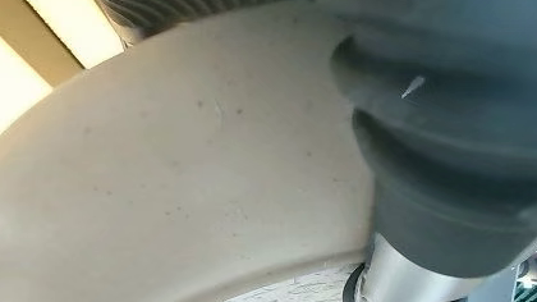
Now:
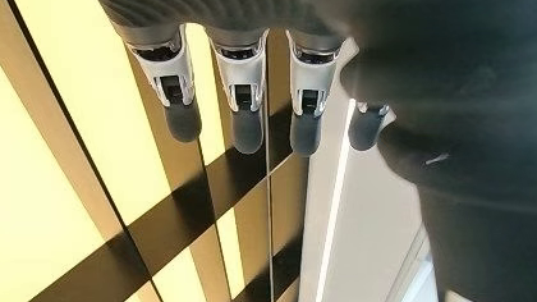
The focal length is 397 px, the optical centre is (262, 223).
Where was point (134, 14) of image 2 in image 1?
on the gripper
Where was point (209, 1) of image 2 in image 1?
on the gripper
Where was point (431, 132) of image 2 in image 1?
on the gripper
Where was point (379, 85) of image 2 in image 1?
on the gripper
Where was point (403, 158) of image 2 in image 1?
on the gripper
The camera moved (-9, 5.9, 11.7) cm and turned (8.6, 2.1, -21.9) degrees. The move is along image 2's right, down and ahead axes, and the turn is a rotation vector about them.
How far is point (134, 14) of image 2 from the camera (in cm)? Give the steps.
In image 1: it moves with the camera, so can't triangulate
Estimated depth ≈ 7.7 cm
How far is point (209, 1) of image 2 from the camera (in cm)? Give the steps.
In image 1: it moves with the camera, so can't triangulate
Estimated depth ≈ 6.9 cm
